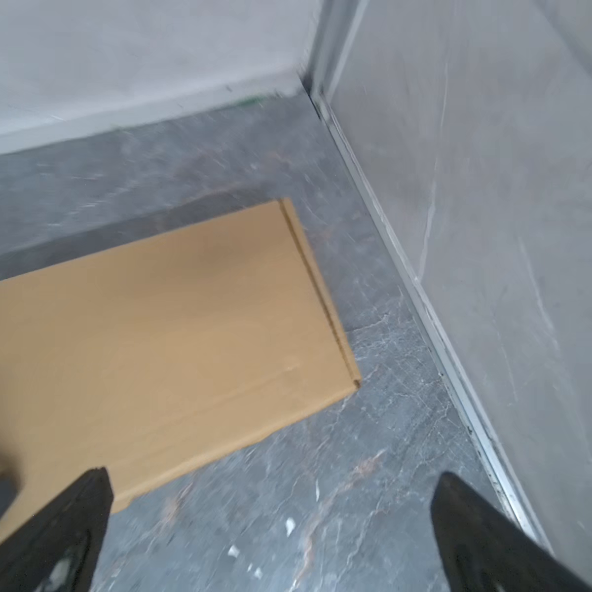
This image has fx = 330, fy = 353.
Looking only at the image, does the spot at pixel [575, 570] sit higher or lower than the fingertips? The spot at pixel [575, 570] is lower in the image.
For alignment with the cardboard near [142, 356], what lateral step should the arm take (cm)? 9 cm left or so.
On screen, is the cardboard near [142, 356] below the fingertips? No.
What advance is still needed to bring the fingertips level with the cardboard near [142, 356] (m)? 0.13 m forward.
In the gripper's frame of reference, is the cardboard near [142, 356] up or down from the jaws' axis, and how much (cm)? You'd move 6 cm down.
